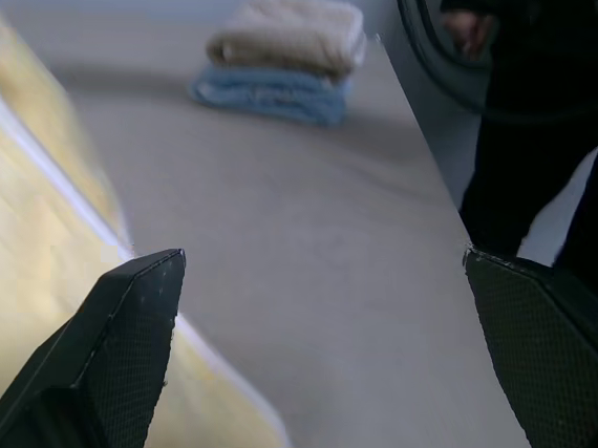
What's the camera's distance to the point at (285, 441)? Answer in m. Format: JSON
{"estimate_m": 0.171}
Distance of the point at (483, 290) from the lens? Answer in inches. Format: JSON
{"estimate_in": 3.8}
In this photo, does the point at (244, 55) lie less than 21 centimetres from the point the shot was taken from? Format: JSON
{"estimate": false}
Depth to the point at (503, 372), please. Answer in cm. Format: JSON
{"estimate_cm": 8.6}
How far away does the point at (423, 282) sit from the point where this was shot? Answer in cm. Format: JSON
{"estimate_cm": 26.1}
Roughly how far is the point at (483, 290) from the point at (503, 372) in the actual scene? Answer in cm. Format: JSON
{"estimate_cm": 1.8}
